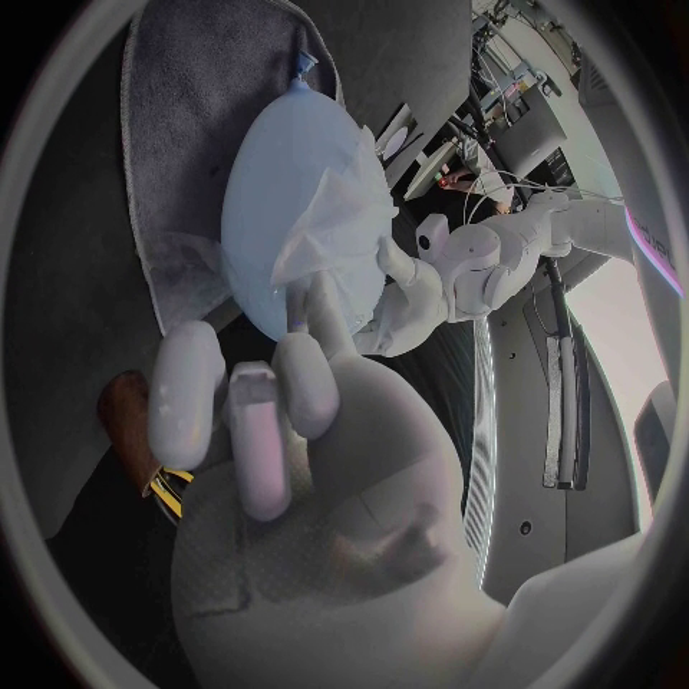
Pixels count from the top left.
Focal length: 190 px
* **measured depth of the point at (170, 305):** 0.6 feet
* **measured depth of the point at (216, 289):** 0.8 feet
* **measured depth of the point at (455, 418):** 4.5 feet
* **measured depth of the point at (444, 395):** 4.5 feet
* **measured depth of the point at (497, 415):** 4.4 feet
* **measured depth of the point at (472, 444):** 4.5 feet
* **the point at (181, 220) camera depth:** 0.4 feet
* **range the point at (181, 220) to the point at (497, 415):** 6.8 feet
